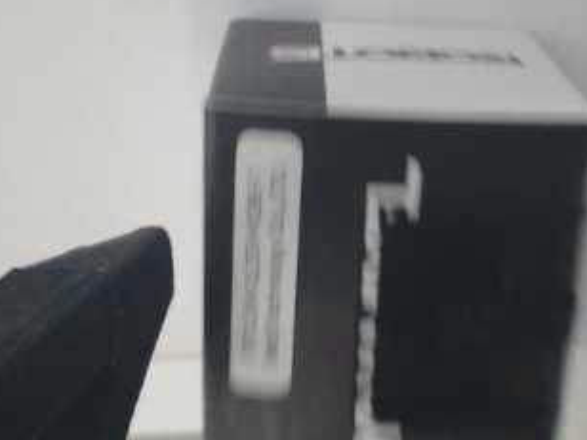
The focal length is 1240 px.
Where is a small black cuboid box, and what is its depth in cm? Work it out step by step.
Location: (397, 166)
Edges: (207, 259), (574, 272)
Size in the image = sqrt((574 - 207)**2 + (272 - 259)**2) = 367 px
True size ~ 4.8 cm
Depth = focal length * true size / size in the image = 1240 * 4.8 / 367 = 16.2 cm
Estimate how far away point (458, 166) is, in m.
0.157
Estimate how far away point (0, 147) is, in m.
0.206
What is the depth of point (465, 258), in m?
0.162
